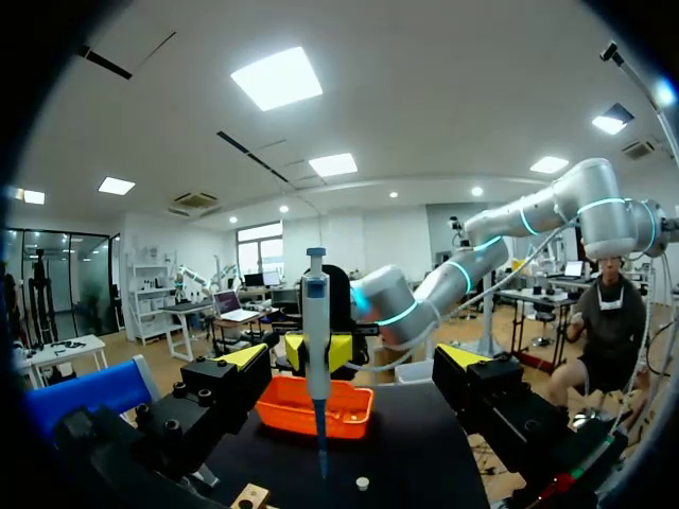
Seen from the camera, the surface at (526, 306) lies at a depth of 10.5 feet.
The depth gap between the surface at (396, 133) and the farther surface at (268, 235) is 11.2 feet.
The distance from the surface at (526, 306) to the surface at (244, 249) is 22.5 feet.
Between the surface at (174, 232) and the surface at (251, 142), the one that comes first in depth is the surface at (251, 142).
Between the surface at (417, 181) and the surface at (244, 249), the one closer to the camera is the surface at (417, 181).
